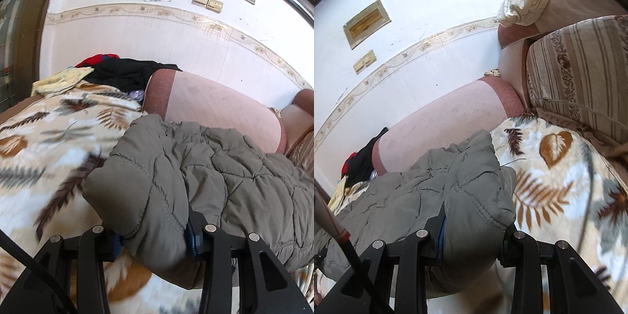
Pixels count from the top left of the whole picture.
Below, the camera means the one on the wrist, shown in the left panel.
How far does pixel (264, 112) lie from the point of view of this shot?
[A] 24.1 inches
[B] 10.8 inches
[C] 16.1 inches
[A] 24.1 inches
the depth at pixel (194, 278)?
[A] 3.0 inches
[B] 1.9 inches
[C] 4.8 inches
[D] 7.6 inches
[A] 3.0 inches
what's the gap in depth from pixel (148, 222) to pixel (99, 54)
[A] 23.2 inches
[B] 35.7 inches
[A] 23.2 inches
Pixel (270, 83) — depth?
[A] 42.0 inches
[B] 26.5 inches
[C] 10.6 inches
[D] 16.7 inches
[B] 26.5 inches
Give me the depth of pixel (140, 45).
[A] 26.5 inches
[B] 43.6 inches
[A] 26.5 inches
What's the range from the camera to pixel (246, 254)?
[A] 2.2 inches
[B] 3.5 inches
[A] 2.2 inches
Tell me how far it is between pixel (264, 112) and pixel (246, 254).
[A] 32.0 inches
[B] 15.9 inches
[A] 32.0 inches
